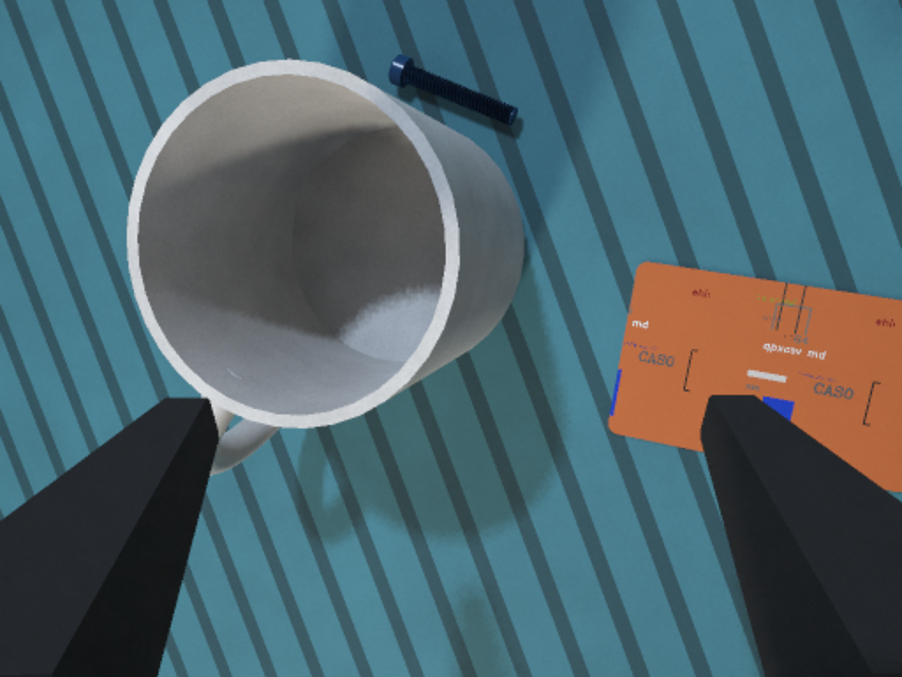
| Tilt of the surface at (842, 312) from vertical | 90° |
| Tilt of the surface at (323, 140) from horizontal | 90° |
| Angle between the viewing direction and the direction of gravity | 17° |
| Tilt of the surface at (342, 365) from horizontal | 90° |
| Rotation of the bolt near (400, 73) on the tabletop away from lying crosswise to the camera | 23° |
